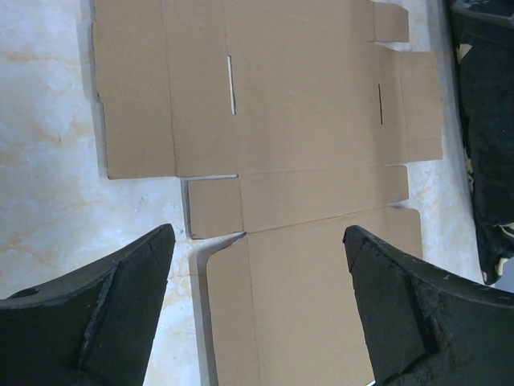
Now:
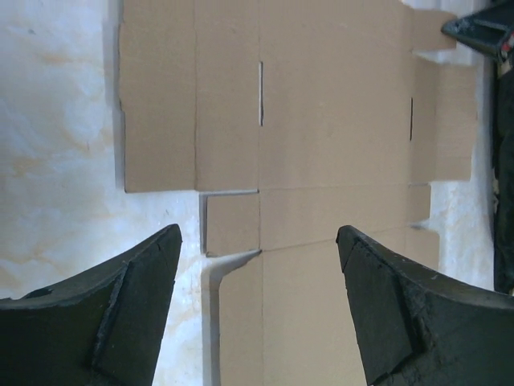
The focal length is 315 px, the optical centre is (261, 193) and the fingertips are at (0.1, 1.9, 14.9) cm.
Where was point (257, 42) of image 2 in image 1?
[223, 37]
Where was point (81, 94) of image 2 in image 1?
[49, 89]
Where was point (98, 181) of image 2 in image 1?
[71, 171]
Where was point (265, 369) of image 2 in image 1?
[259, 349]
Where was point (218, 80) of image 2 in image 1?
[189, 73]
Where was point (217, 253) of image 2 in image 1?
[202, 236]
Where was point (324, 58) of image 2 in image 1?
[289, 50]
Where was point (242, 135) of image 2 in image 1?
[217, 123]
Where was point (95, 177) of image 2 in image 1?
[69, 167]
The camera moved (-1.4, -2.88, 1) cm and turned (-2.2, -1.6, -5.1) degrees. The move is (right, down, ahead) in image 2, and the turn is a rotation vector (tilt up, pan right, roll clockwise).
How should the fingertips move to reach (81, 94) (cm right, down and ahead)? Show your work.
In image 1: (49, 89)
Lens distortion: small
Without the rotation = (49, 89) rotated by (2.2, 1.6, 5.1) degrees = (69, 59)
Disparity in y = 59 - 94 = -35 px
Pixels from centre = 59 - 193 = -134 px
Depth = (focal length * move down - pixels from centre * move ahead) / disparity = (315 * (-2.88) - (-134) * 1) / (-35) = (-907.2 - (-134)) / (-35) = -773.2 / (-35) = 22.1 cm
Right of the camera ~ -12.8 cm
Down from the camera ~ -7.0 cm
From the fingertips = (right, down, depth) - fingertips = (-12.8, -7.0, 22.1) - (0.1, 1.9, 14.9) = (-12.9, -8.9, 7.2) cm
Between the fingers? no
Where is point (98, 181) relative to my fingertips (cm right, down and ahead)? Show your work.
In image 1: (71, 171)
Lens distortion: small
Without the rotation = (71, 171) rotated by (2.2, 1.6, 5.1) degrees = (85, 143)
Disparity in y = 143 - 181 = -38 px
Pixels from centre = 143 - 193 = -50 px
Depth = (focal length * move down - pixels from centre * move ahead) / disparity = (315 * (-2.88) - (-50) * 1) / (-38) = (-907.2 - (-50)) / (-38) = -857.2 / (-38) = 22.6 cm
Right of the camera = (x - centre x) * depth / focal length = (98 - 261) * 22.6 / 315 = -11.7 cm
Down from the camera = (y - centre y) * depth / focal length = (181 - 193) * 22.6 / 315 = -0.9 cm
From the fingertips = (right, down, depth) - fingertips = (-11.7, -0.9, 22.6) - (0.1, 1.9, 14.9) = (-11.8, -2.8, 7.7) cm
Between the fingers? no
